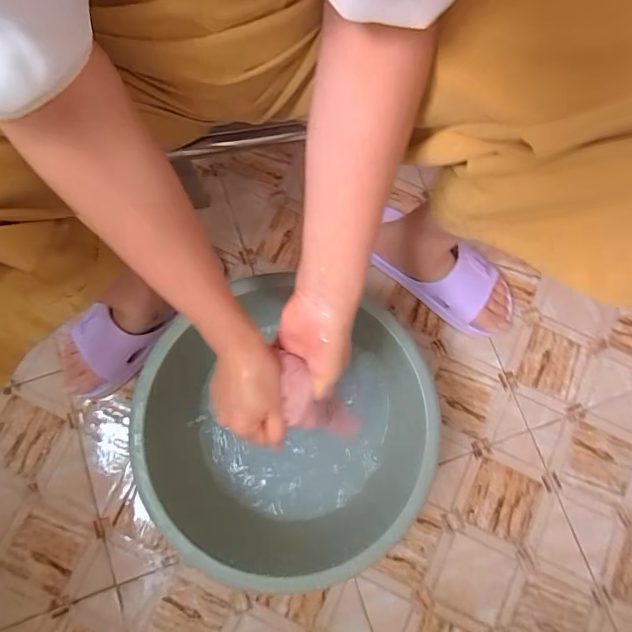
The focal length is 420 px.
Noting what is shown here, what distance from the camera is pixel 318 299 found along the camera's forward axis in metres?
0.36

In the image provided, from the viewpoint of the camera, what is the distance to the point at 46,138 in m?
0.27

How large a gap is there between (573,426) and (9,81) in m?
0.70

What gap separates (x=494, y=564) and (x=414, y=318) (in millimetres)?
345

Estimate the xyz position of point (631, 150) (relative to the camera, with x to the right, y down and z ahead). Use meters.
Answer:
(0.197, -0.103, 0.265)

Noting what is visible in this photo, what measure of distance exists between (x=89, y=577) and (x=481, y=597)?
0.51 meters

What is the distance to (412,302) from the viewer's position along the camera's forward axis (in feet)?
2.08

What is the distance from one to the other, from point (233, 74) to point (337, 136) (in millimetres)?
106

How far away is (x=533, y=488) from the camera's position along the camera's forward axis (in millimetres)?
581

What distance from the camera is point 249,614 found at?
54.7 cm

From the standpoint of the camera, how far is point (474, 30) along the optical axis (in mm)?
288

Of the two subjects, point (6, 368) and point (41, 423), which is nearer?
point (6, 368)

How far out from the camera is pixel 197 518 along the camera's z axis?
47.0cm

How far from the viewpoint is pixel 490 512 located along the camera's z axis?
576 millimetres

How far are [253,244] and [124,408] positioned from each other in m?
0.30

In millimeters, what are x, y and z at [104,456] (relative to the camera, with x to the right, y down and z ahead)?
(-286, 190, 575)

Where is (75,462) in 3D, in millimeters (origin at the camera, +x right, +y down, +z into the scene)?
(-327, 198, 577)

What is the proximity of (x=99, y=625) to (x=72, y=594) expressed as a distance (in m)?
0.05

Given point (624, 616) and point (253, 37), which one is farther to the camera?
point (624, 616)

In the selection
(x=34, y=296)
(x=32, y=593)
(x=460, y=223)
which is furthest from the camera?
(x=32, y=593)

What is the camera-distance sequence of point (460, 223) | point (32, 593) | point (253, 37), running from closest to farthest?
point (253, 37) < point (460, 223) < point (32, 593)

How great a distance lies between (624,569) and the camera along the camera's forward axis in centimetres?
56.1
